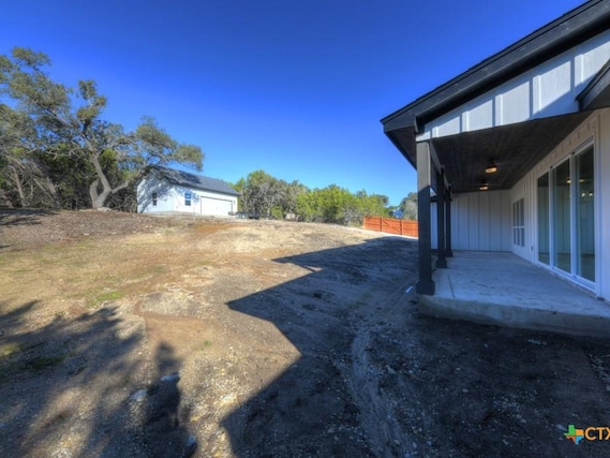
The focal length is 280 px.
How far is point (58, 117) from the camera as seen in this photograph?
58.7 ft

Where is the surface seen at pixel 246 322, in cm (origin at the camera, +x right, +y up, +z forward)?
(-77, -123, 365)

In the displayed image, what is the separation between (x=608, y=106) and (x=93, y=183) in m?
25.7

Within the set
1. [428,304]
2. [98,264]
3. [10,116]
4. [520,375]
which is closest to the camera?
[520,375]

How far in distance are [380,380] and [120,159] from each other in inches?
949

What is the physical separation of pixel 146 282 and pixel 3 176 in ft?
74.8

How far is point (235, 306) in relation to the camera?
4.18m

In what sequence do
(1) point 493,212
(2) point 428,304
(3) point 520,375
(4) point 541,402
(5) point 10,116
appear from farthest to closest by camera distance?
1. (5) point 10,116
2. (1) point 493,212
3. (2) point 428,304
4. (3) point 520,375
5. (4) point 541,402

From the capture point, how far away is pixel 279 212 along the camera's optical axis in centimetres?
3364

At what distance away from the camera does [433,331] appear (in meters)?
3.34

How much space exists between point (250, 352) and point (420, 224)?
2.88 metres

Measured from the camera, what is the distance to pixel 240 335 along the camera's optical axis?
10.9 feet

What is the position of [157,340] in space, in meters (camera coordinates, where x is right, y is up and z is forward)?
(-1.63, -1.23, 3.13)

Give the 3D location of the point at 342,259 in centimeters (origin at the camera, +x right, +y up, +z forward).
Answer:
(113, -89, 814)

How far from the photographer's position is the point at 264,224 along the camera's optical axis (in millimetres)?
14855

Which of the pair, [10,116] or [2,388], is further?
[10,116]

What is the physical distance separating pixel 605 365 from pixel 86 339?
17.0 feet

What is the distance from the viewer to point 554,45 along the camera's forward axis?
3.02 m

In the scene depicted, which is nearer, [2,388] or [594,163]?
[2,388]

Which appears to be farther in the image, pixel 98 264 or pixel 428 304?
pixel 98 264

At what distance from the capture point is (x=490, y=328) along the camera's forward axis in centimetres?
330

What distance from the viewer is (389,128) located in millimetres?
4058

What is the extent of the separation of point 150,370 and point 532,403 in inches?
125
